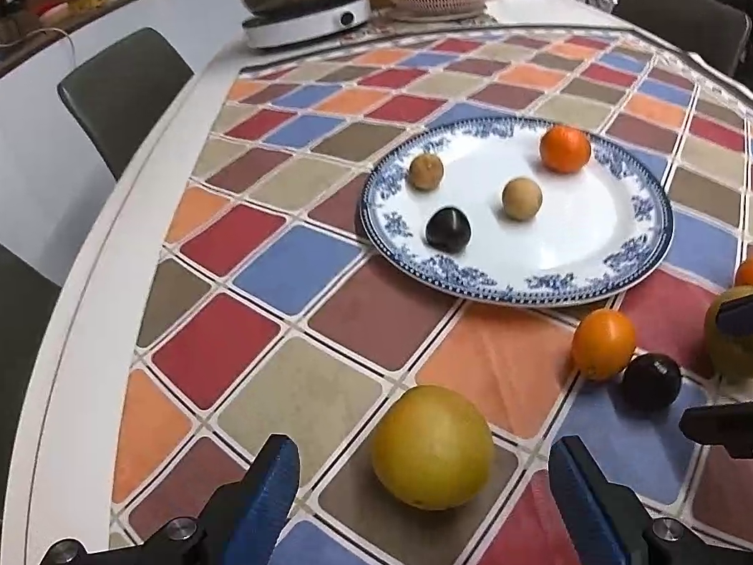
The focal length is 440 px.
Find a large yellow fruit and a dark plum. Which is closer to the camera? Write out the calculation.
Large yellow fruit: at (432, 457), depth ≈ 15.4 cm
Dark plum: at (447, 230), depth ≈ 26.0 cm
Comparison: 15.4 < 26.0
Closer: large yellow fruit
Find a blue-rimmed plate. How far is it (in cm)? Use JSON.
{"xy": [636, 266], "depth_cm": 24.0}
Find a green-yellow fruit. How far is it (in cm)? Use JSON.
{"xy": [751, 351], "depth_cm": 17.5}
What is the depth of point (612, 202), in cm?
29.2
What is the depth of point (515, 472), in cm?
18.8
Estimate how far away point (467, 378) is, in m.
0.220
